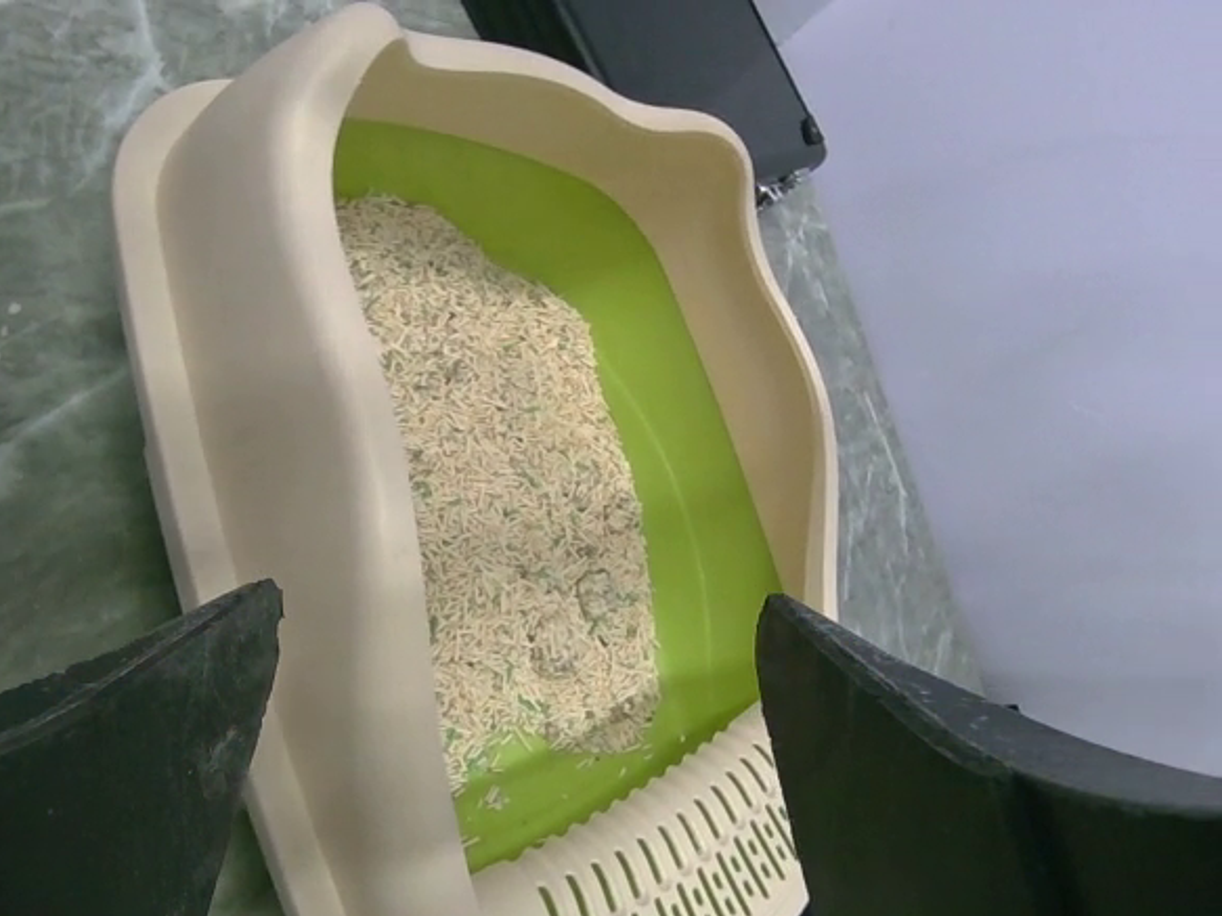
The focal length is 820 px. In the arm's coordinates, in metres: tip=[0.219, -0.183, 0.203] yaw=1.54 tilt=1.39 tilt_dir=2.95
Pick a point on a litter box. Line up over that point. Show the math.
Litter box: at (627, 879)
Where the gripper would land: (291, 689)
Offset right in the image ≈ 0.135 m
Offset up in the image ≈ -0.042 m
Image right, in the arm's axes = (cos(yaw), sin(yaw)) = (cos(1.54), sin(1.54)) = (0.031, 1.000)
Image up, in the arm's axes = (-sin(yaw), cos(yaw)) = (-1.000, 0.031)
Move = offset right × image right + offset up × image up = 0.135 × (0.031, 1.000) + (-0.042) × (-1.000, 0.031) = (0.046, 0.134) m
Target = tip + move = (0.219, -0.183) + (0.046, 0.134) = (0.265, -0.049) m
Distance to move = √(0.046² + 0.134²) = 0.142 m
Lined up before the move (within 0.02 m)? 0.142 ≥ 0.02, so no
